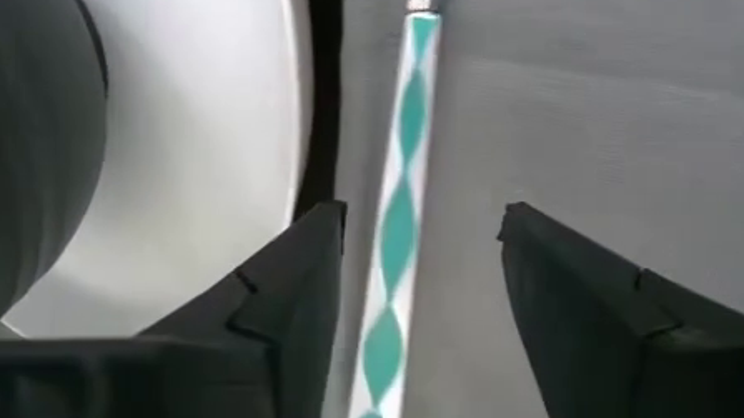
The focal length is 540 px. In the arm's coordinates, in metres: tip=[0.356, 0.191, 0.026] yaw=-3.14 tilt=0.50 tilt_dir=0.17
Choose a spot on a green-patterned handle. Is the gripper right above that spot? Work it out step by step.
Green-patterned handle: at (396, 233)
Going straight down, the gripper lands at: (475, 180)
Gap right in the image ≈ -0.018 m
Gap up in the image ≈ -0.018 m
Image right, in the arm's axes = (cos(yaw), sin(yaw)) = (cos(-3.14), sin(-3.14)) = (-1.000, -0.002)
Image up, in the arm's axes = (-sin(yaw), cos(yaw)) = (0.002, -1.000)
Move = gap right × image right + gap up × image up = -0.018 × (-1.000, -0.002) + (-0.018) × (0.002, -1.000) = (0.018, 0.018) m
Goal = tip + move = (0.356, 0.191) + (0.018, 0.018) = (0.374, 0.209) m
Length of the move = √(0.018² + 0.018²) = 0.025 m
Lined up (within 0.02 m)? 0.025 ≥ 0.02, so no
